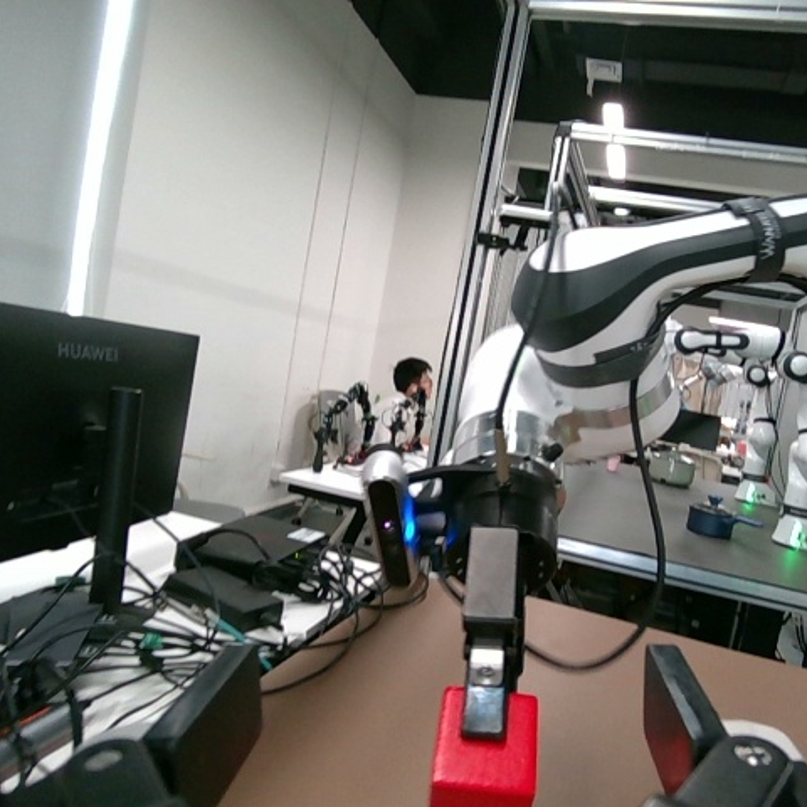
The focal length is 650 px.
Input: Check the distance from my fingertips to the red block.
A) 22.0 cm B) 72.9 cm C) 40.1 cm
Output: A)
